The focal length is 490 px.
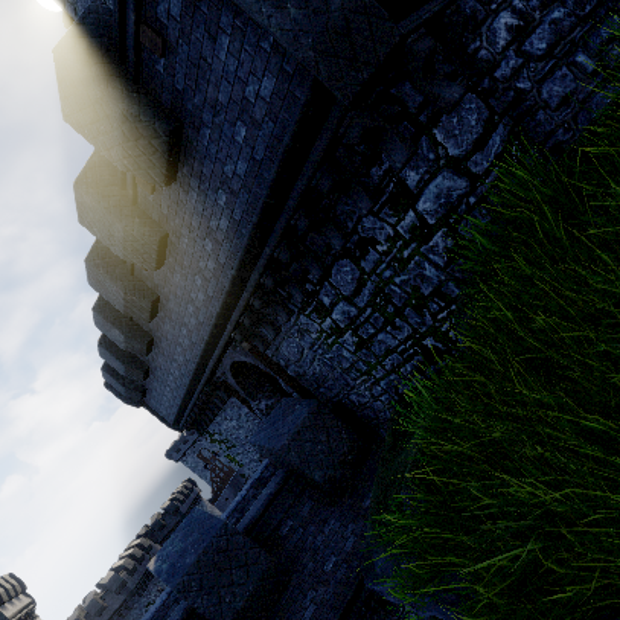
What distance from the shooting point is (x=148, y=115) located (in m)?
7.02

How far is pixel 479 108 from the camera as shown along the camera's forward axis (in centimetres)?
573

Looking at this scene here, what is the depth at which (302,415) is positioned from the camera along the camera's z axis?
10.7 meters

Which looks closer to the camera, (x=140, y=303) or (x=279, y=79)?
(x=279, y=79)

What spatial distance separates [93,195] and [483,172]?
23.8 ft

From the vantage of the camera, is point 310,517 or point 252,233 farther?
point 310,517

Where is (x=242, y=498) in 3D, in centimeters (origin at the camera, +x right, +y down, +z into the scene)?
(-180, 528, 1388)

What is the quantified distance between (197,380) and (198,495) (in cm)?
7390

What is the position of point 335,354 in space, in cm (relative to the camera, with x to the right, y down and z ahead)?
(57, 93, 1014)

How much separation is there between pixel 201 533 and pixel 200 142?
23.0 feet

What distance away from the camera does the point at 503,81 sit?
19.1 feet

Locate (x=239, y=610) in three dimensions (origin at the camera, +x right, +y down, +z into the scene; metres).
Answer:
(-1.21, 5.37, 8.88)

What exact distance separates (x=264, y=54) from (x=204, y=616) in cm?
885

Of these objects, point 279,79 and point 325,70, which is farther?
point 279,79

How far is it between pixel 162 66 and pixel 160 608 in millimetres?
12047

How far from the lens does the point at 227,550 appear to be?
30.1ft

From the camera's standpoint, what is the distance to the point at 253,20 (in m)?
5.25

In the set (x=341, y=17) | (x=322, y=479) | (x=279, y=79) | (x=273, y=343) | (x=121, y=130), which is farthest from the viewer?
(x=273, y=343)

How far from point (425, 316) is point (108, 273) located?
8.10 meters

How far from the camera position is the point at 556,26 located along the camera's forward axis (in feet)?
18.4

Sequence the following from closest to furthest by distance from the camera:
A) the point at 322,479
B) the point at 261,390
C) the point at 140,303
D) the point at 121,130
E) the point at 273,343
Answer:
the point at 121,130
the point at 322,479
the point at 273,343
the point at 140,303
the point at 261,390

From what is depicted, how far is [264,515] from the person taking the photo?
1017 cm

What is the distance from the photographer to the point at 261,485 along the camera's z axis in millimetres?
14165
